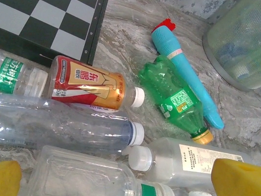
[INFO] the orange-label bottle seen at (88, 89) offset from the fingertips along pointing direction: 0.140 m
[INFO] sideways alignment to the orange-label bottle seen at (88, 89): 0.031 m to the left
